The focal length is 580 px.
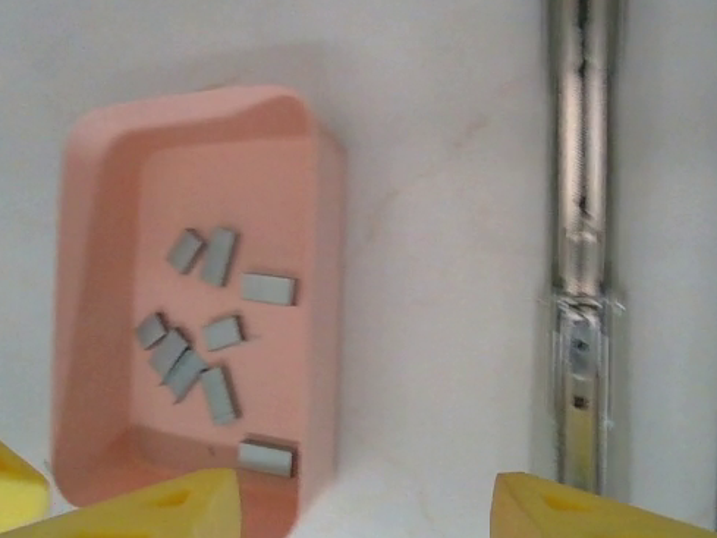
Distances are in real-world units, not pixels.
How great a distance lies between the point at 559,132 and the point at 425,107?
62 mm

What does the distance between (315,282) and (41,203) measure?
0.639ft

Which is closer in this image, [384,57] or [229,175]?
[384,57]

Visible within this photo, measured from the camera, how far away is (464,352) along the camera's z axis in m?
0.234

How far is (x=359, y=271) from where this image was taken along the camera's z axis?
0.253 m

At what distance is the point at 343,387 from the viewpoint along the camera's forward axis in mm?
252

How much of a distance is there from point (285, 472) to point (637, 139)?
19.8 centimetres

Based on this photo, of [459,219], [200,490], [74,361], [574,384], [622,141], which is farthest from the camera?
[74,361]

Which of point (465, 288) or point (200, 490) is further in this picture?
point (465, 288)

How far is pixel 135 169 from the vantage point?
29.7 cm

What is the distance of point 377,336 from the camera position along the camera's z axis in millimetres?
248

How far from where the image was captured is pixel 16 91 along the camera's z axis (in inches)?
13.54

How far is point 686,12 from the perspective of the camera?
212mm

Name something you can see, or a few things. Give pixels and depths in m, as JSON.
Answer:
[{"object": "staples", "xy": [229, 332], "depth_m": 0.268}, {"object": "chrome rail", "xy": [581, 233], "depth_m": 0.196}]

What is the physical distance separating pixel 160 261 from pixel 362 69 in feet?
0.451

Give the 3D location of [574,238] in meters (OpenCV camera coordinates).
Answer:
(0.073, -0.010, 0.196)

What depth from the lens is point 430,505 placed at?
23.4 cm

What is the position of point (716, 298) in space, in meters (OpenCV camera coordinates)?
(0.126, 0.010, 0.201)
